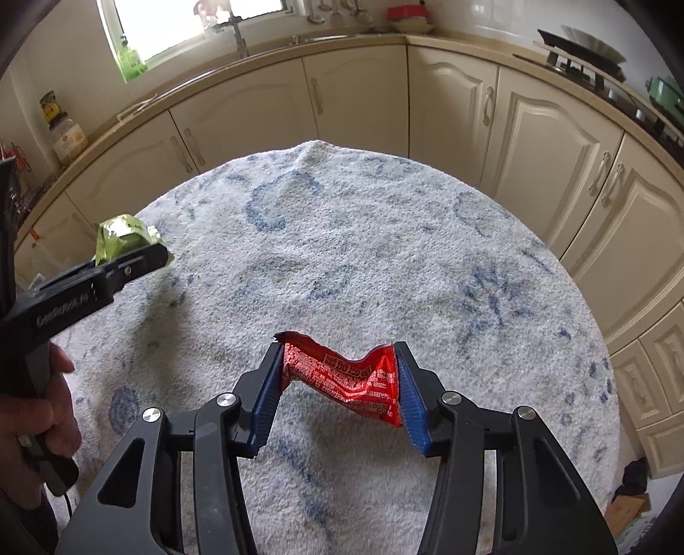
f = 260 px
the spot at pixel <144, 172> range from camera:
58.8 cm
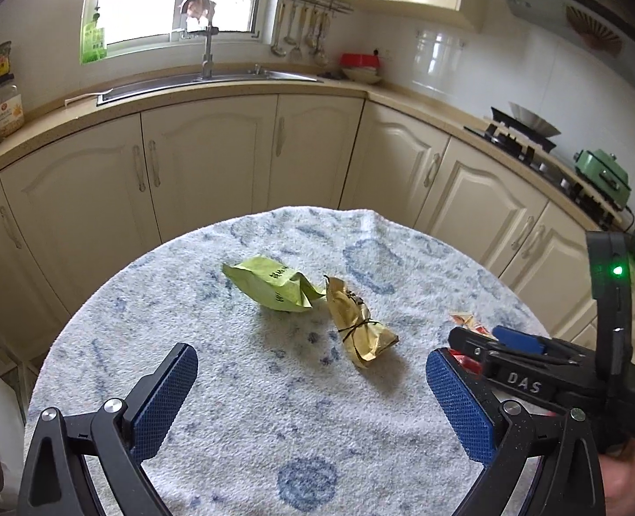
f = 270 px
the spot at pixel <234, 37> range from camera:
98.5 cm
